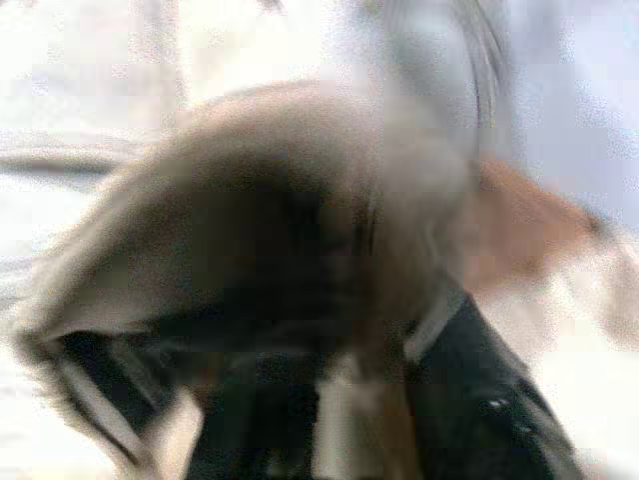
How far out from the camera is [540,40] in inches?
5.90

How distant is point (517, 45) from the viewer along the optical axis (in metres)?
0.151

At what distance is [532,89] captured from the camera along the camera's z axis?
0.481 ft

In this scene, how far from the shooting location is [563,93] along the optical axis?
0.144m
